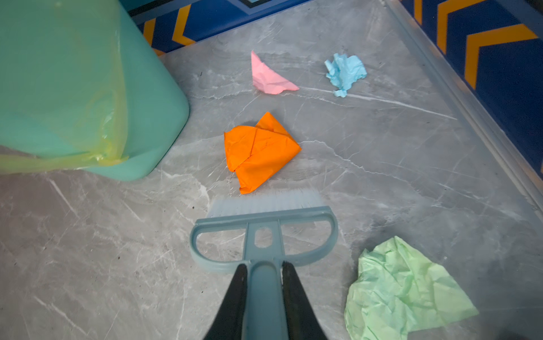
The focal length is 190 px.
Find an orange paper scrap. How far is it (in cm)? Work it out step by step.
Location: (261, 148)
Opposite edges: (229, 169), (282, 126)
Size in pixels = √((282 − 229)² + (169 − 126)²) = 68 px
Real size ≈ 10.1 cm
Depth = focal length × real size / size in pixels = 190 × 10.1 / 68 = 28.2 cm
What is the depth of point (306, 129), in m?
0.30
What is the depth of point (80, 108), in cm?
19.4
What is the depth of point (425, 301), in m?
0.17
